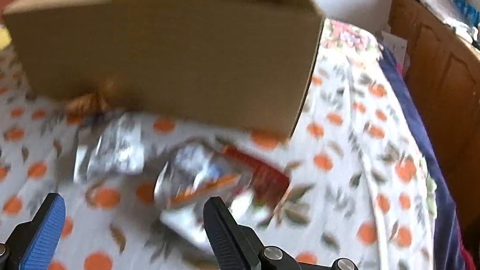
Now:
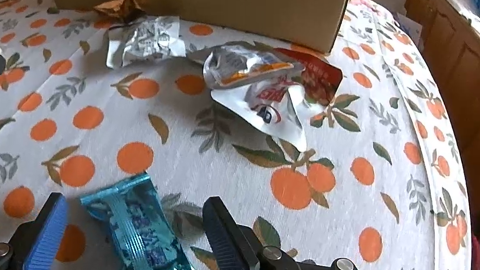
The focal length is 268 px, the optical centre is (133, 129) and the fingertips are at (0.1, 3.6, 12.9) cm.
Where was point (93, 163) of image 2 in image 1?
[65, 268]
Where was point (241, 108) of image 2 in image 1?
[187, 225]
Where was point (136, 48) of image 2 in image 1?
[99, 162]
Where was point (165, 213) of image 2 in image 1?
out of view
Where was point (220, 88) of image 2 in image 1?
[168, 210]
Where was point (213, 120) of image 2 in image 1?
[164, 231]
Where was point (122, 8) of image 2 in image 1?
[90, 106]
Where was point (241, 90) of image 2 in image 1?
[188, 208]
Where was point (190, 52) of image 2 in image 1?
[149, 159]
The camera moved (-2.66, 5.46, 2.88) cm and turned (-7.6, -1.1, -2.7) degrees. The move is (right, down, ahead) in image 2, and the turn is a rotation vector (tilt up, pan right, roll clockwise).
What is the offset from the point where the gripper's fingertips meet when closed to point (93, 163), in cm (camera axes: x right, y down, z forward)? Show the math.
Same point in image 1: (65, 268)
Lens distortion: too large to triangulate
Estimated depth ≈ 15.2 cm
Right of the camera = (x − centre x) × depth / focal length = (93 − 133) × 15.2 / 268 = -2.3 cm
Down from the camera = (y − centre y) × depth / focal length = (163 − 129) × 15.2 / 268 = 1.9 cm
From the fingertips = (right, down, depth) − fingertips = (-2.3, 1.9, 15.2) − (0.1, 3.6, 12.9) = (-2.4, -1.7, 2.3) cm
Between the fingers? no
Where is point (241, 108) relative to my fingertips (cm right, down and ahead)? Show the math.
Same point in image 1: (187, 225)
Lens distortion: too large to triangulate
Estimated depth ≈ 14.6 cm
Right of the camera ≈ 6.3 cm
Down from the camera ≈ -1.2 cm
From the fingertips = (right, down, depth) − fingertips = (6.3, -1.2, 14.6) − (0.1, 3.6, 12.9) = (6.2, -4.8, 1.7) cm
Between the fingers? no
